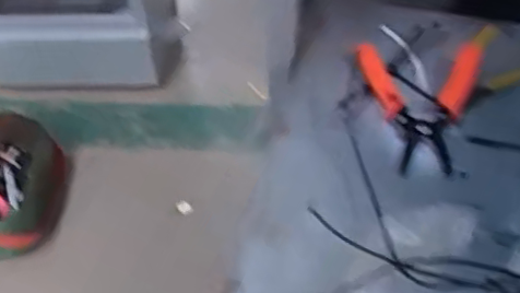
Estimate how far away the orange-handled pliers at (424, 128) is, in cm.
59.4
